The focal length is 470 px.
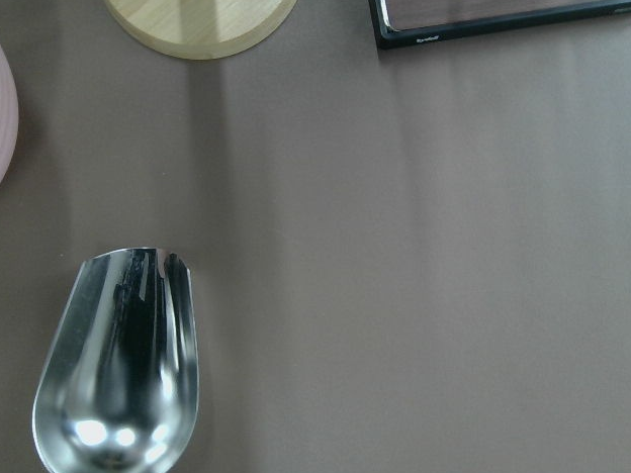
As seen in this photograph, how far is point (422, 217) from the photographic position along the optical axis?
0.327 meters

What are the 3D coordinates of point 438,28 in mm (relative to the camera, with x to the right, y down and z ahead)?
(86, -146, 328)

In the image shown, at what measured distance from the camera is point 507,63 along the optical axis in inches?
13.18

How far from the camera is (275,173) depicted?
12.90 inches

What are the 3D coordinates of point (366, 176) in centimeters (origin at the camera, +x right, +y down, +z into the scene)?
(3.6, -4.2, 32.8)

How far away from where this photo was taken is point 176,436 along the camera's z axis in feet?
0.934

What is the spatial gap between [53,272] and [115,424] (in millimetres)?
115

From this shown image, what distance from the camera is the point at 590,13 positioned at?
1.093 ft

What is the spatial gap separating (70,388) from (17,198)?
0.139 meters

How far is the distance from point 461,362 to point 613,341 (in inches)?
4.24

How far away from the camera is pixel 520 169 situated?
1.083 feet

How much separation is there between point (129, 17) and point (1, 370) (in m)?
0.257

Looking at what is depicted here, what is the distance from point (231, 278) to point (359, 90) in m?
0.161

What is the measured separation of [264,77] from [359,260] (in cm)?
14.6

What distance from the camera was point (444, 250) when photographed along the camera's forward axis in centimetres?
32.6

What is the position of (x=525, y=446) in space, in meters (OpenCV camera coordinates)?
(0.144, 0.144, 0.319)

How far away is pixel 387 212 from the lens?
32.7cm

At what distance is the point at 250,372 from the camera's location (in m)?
0.320
